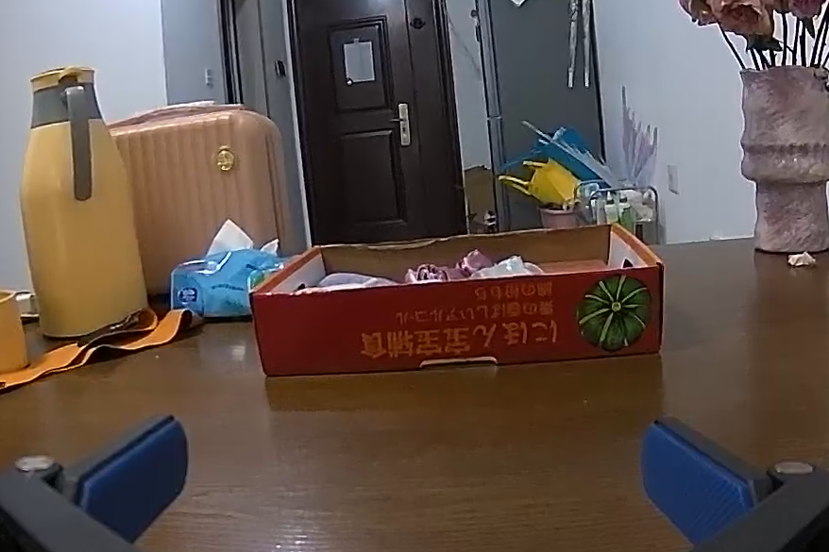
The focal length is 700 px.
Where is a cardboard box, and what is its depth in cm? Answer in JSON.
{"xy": [596, 302], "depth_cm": 52.2}
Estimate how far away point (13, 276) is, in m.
3.156
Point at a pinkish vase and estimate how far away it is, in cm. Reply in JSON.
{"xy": [790, 161], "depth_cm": 78.4}
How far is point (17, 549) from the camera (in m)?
0.075
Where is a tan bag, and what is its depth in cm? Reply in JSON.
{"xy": [203, 166], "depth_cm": 85.8}
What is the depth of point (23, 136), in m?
3.029
